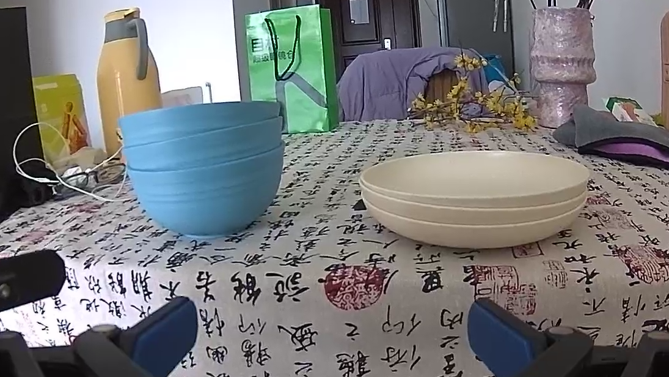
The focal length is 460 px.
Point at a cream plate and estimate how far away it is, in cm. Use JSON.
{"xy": [480, 180], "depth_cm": 43.6}
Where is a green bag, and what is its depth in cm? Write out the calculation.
Position in the image: (290, 42)
Opposite edges: (249, 73), (334, 67)
Span in the image = √((334 - 249)² + (73 - 67)²) = 85 px
True span ≈ 18.1 cm
Depth = focal length × true span / span in the image = 460 × 18.1 / 85 = 98.0 cm
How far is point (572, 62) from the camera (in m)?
0.741
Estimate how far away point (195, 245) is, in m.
0.370
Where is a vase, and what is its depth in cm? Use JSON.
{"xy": [562, 40], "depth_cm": 73.9}
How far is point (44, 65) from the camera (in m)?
3.384
